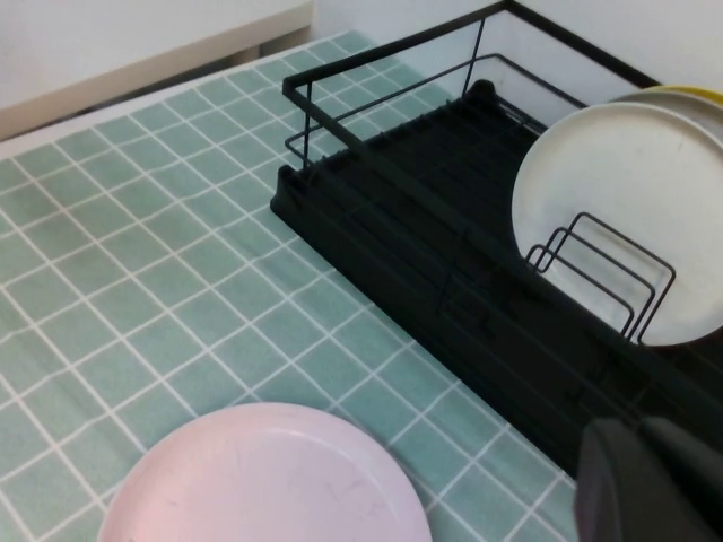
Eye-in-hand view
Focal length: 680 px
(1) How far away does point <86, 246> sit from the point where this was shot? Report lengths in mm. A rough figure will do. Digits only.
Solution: 588
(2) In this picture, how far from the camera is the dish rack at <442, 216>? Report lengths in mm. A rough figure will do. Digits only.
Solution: 477
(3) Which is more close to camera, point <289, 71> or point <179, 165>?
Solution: point <179, 165>
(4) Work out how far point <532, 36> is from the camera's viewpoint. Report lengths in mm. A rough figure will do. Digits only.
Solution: 723
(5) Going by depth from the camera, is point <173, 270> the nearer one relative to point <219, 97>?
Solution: yes
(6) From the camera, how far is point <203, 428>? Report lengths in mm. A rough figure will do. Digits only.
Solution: 462
